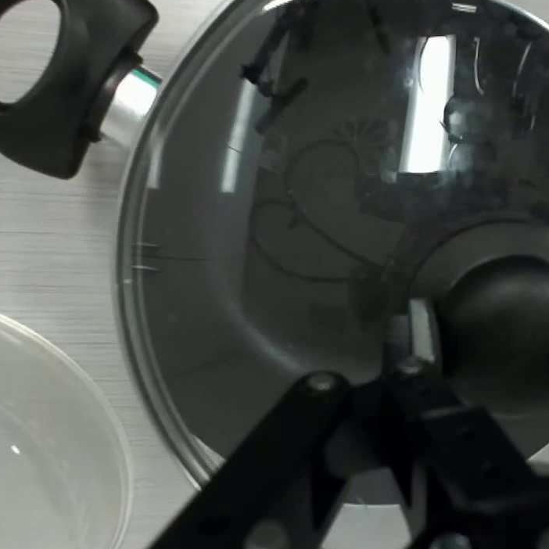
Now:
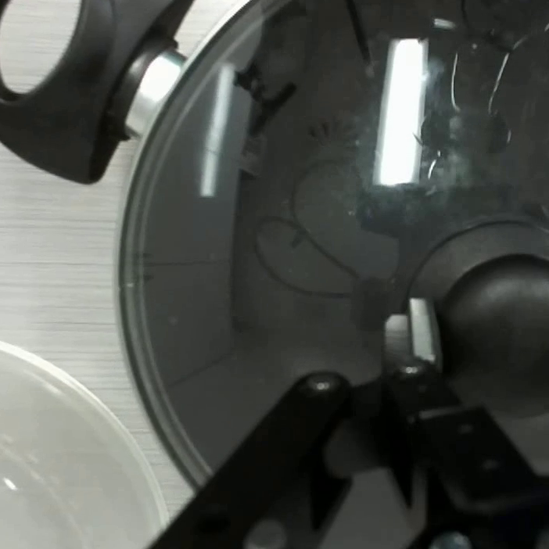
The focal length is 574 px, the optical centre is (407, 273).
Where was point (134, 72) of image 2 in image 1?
[107, 88]
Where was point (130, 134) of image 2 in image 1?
[102, 137]
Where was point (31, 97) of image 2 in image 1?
[18, 109]
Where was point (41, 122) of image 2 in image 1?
[26, 130]
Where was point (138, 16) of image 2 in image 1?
[110, 40]
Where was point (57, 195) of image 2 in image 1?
[21, 171]
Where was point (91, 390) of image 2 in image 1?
[61, 345]
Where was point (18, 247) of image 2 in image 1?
out of view
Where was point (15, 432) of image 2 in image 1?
out of view
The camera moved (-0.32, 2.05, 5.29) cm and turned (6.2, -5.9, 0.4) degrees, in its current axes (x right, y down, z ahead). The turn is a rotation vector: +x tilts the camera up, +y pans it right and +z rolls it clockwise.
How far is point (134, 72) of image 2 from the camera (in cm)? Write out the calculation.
In image 1: (107, 88)
Lens distortion: small
Corrected for the turn = (107, 88) rotated by (-6.2, 5.9, -0.4) degrees = (185, 163)
Parallax in y = 163 − 72 = 91 px
Pixels from centre = 163 − 273 = -110 px
Depth = (focal length × move down − pixels from centre × move ahead) ÷ parallax = (574 × 2.05 − (-110) × 5.29) ÷ 91 = (1176.7 − (-581.9)) ÷ 91 = 1758.6 ÷ 91 = 19.3 cm
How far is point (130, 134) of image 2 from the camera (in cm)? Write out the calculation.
In image 1: (102, 137)
Lens distortion: small
Corrected for the turn = (102, 137) rotated by (-6.2, 5.9, -0.4) degrees = (178, 208)
Parallax in y = 208 − 134 = 74 px
Pixels from centre = 208 − 273 = -65 px
Depth = (focal length × move down − pixels from centre × move ahead) ÷ parallax = (574 × 2.05 − (-65) × 5.29) ÷ 74 = (1176.7 − (-343.85)) ÷ 74 = 1520.55 ÷ 74 = 20.5 cm
